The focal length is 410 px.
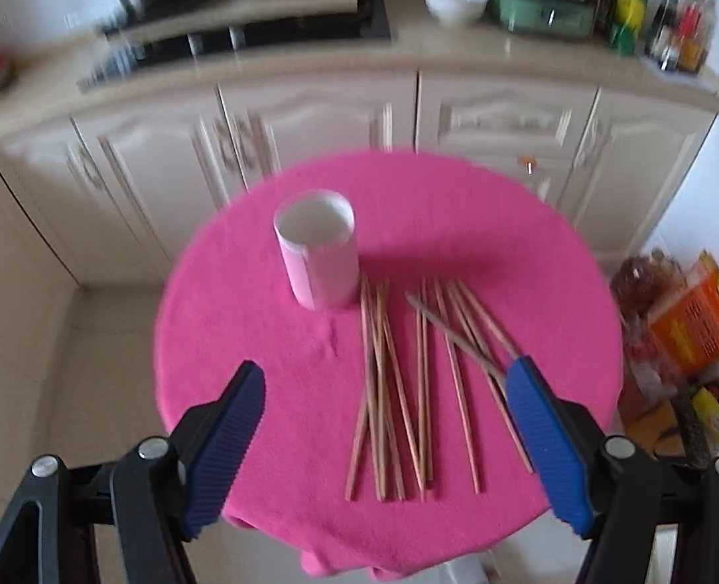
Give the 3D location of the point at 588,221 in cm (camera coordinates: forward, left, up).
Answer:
(104.5, -66.4, 19.6)

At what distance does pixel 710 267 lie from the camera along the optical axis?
77.2 cm

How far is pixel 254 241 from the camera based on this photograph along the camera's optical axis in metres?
0.539

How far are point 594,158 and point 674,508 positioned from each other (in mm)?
1014

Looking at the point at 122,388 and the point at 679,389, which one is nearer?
the point at 679,389

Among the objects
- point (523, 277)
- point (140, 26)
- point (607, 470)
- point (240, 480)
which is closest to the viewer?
point (607, 470)

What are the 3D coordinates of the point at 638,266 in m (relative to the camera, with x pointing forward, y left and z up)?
(0.985, -0.806, 0.060)

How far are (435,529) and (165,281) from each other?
1.243 m

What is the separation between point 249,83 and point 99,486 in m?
0.806

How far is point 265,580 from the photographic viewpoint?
831 mm

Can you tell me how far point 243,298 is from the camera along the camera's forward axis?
48.7 cm

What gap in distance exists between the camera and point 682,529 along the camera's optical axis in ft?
0.199

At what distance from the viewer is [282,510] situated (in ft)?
1.125

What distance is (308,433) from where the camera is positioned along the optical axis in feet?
1.278

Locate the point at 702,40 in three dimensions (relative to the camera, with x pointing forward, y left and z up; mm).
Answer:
(621, -890, 639)

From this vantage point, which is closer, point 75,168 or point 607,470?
point 607,470

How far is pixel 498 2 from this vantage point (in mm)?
724

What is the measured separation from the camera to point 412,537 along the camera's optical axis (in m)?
0.322

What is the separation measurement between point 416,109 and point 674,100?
0.644 meters

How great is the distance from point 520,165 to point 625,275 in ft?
1.635

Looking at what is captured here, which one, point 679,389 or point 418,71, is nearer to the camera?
point 418,71

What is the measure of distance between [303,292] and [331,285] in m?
0.037

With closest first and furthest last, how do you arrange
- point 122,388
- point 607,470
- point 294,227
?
point 607,470
point 294,227
point 122,388
